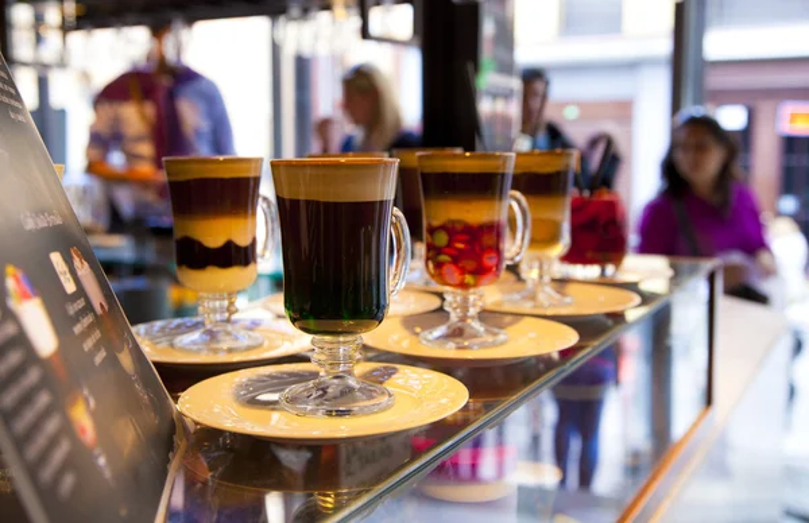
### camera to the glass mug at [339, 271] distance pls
31.0 in

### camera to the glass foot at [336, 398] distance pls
29.9 in

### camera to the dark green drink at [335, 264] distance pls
31.0 in

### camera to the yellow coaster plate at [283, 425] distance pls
28.3 in

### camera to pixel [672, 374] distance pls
52.9 in

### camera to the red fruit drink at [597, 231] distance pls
50.4 in

